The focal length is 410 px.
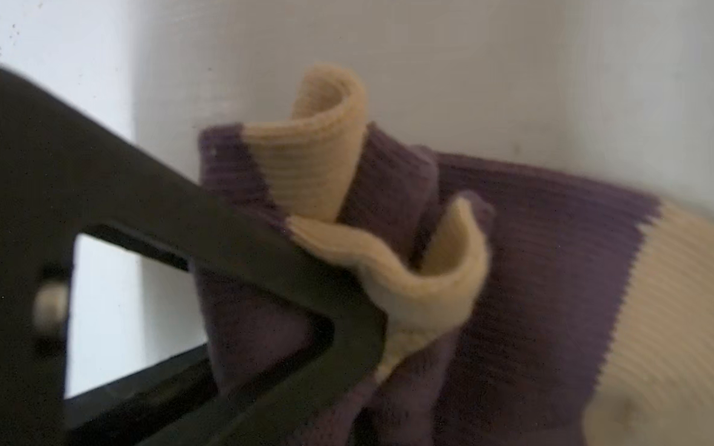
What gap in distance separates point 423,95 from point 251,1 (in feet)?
0.187

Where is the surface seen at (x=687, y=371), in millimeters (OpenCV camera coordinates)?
(69, 29, 97)

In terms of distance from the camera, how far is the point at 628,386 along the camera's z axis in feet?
0.327

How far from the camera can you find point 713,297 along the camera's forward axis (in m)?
0.096

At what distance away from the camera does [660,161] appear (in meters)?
0.098

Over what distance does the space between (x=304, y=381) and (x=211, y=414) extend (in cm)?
1.7

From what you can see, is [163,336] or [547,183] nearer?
[547,183]

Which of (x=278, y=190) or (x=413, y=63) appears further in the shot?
(x=413, y=63)

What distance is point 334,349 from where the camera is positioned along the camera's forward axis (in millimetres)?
79

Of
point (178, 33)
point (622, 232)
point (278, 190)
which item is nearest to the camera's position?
point (278, 190)

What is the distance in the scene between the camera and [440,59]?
0.345 ft

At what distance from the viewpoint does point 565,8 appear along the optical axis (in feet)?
0.324

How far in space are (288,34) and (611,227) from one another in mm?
92

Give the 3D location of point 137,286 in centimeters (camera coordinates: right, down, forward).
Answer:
(-7.4, 2.0, 13.1)

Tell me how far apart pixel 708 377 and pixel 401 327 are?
6.5cm

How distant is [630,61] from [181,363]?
0.117 metres

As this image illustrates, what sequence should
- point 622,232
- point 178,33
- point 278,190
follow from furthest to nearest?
point 178,33
point 622,232
point 278,190

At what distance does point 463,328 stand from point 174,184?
7.7 centimetres

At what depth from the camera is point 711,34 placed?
94 millimetres

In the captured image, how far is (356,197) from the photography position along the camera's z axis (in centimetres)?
8.0

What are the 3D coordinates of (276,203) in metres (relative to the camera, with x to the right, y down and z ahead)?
(-0.015, -0.004, 0.075)

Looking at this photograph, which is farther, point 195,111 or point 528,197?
point 195,111

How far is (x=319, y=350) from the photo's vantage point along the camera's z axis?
0.257ft
